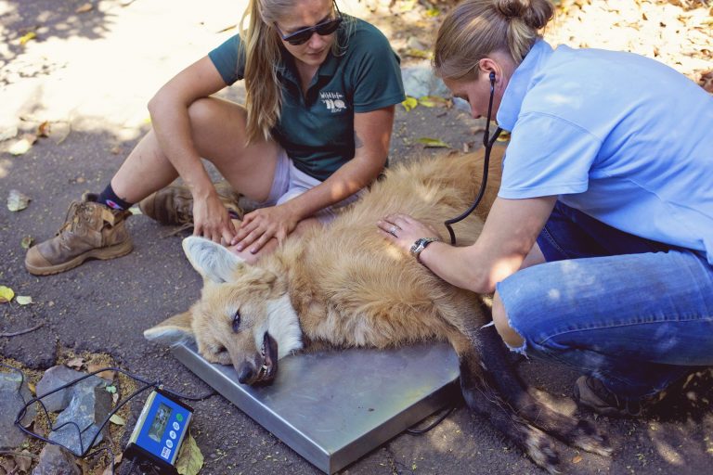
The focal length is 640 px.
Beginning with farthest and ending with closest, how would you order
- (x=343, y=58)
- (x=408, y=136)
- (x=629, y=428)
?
(x=408, y=136)
(x=343, y=58)
(x=629, y=428)

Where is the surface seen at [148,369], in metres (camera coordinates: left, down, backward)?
(1.14, 0.73, -3.48)

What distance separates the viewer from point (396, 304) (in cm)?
316

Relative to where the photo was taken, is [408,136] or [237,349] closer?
[237,349]

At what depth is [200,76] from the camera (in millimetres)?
3703

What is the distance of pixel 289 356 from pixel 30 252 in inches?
79.8

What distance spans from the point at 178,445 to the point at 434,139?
316cm

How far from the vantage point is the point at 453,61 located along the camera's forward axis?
2.44m

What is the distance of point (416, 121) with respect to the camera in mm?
5402

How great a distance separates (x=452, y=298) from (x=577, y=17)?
3853mm

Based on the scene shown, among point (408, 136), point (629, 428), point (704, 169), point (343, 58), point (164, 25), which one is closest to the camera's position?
point (704, 169)

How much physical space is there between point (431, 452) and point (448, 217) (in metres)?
1.29

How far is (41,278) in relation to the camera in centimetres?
416

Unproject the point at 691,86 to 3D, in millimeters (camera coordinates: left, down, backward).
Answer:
(-1252, -565, -2379)

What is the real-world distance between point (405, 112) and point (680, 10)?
254 centimetres

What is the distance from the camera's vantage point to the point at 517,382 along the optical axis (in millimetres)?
2943

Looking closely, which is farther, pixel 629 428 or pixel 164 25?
pixel 164 25

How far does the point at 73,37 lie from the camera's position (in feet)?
23.2

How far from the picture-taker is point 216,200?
377 centimetres

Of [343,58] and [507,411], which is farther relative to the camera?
[343,58]

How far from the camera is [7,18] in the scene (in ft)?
24.3

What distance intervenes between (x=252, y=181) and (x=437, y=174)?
1.19m

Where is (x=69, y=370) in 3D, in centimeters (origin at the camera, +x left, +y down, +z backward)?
(153, 71, -339)
